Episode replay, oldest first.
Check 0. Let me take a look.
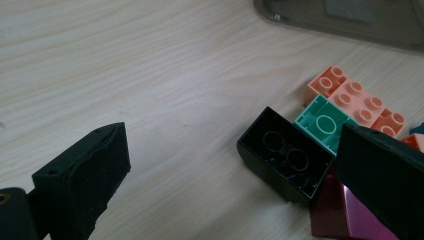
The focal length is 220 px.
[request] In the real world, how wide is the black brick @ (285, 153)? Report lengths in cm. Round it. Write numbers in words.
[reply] Five centimetres
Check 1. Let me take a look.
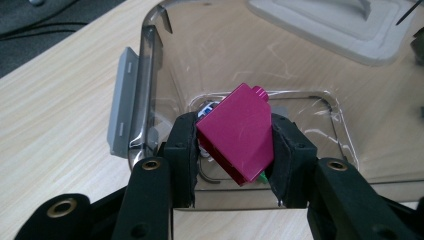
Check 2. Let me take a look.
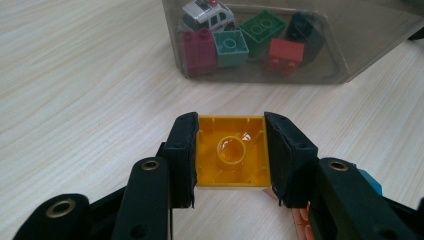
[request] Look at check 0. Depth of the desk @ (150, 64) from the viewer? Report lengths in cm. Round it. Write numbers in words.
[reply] Seventeen centimetres
